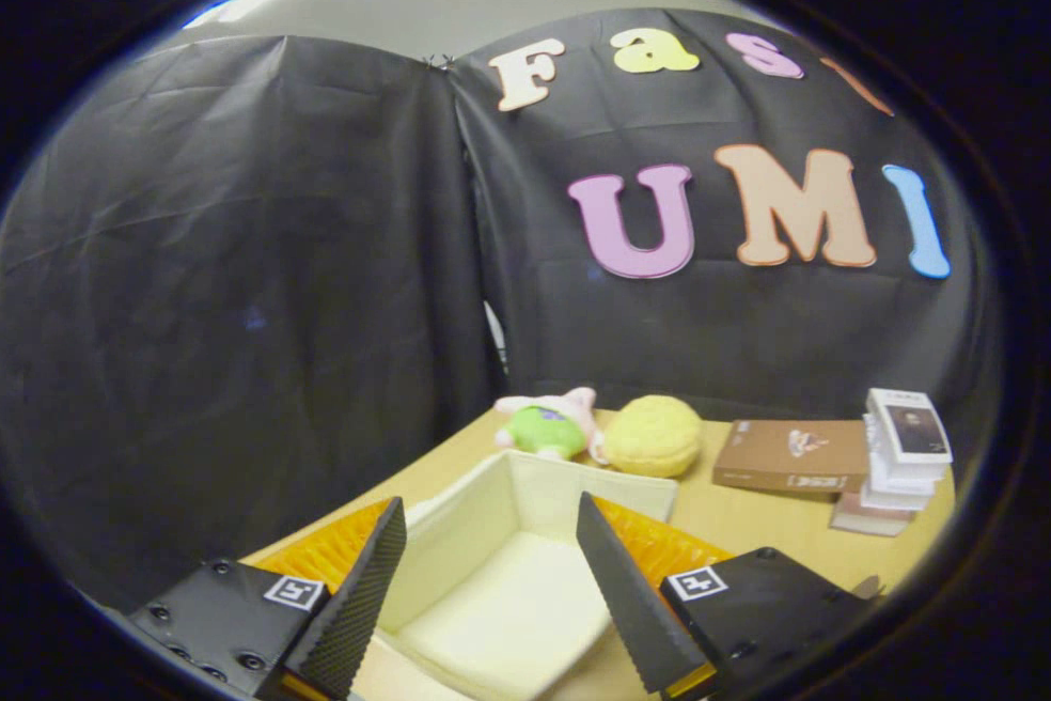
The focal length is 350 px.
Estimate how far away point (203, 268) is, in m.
0.431
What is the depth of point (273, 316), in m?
0.555
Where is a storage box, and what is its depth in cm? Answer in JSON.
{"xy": [497, 610], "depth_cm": 29.0}
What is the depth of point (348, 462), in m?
0.696
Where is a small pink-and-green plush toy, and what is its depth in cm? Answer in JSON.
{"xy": [553, 429], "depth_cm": 57.8}
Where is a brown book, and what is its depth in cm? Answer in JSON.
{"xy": [786, 455], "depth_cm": 37.4}
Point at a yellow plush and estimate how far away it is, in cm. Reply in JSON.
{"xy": [653, 431], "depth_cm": 48.2}
